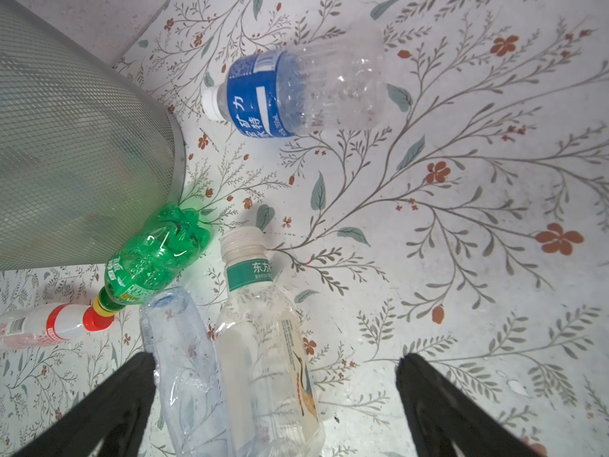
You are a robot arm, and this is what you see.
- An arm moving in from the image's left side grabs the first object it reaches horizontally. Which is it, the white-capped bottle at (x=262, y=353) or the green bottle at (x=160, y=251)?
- the green bottle
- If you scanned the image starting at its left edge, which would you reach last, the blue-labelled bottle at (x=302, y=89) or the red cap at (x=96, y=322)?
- the blue-labelled bottle
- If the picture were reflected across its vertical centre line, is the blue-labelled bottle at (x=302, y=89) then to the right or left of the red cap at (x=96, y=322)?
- left
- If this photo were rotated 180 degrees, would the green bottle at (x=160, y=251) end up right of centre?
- yes
